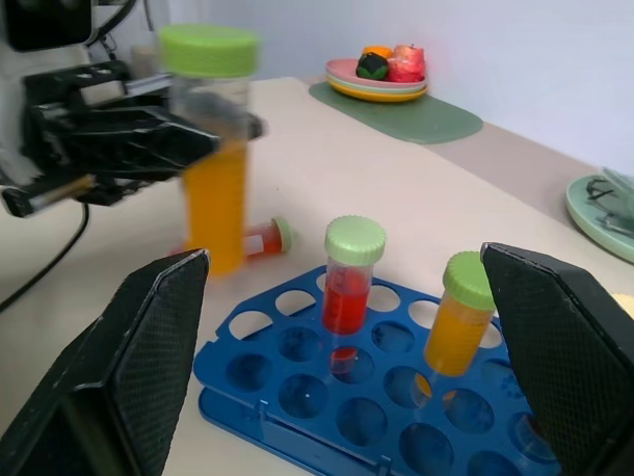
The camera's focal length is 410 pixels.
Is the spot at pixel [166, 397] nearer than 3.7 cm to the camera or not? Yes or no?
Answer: no
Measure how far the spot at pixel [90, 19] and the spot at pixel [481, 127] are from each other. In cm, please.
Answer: 65.3 cm
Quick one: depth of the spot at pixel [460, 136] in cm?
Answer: 66.1 cm
